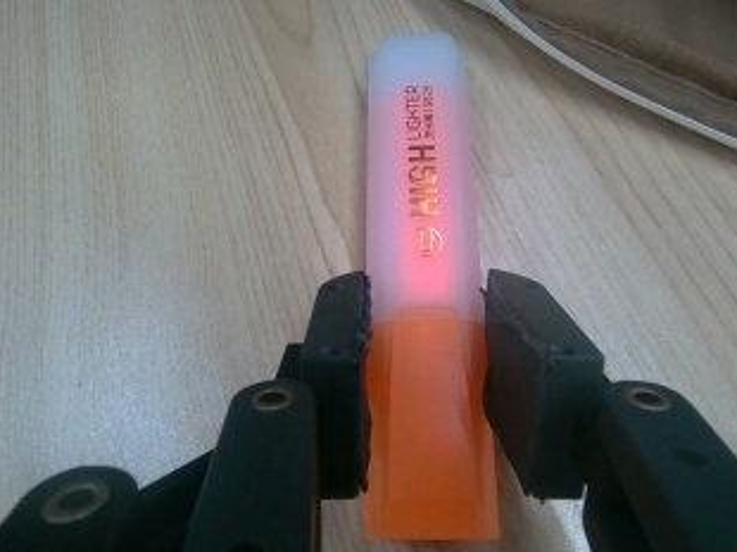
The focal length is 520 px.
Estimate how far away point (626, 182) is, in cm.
12.9
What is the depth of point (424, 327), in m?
0.089
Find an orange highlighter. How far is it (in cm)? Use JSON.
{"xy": [433, 493], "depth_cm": 7.9}
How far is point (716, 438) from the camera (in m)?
0.060
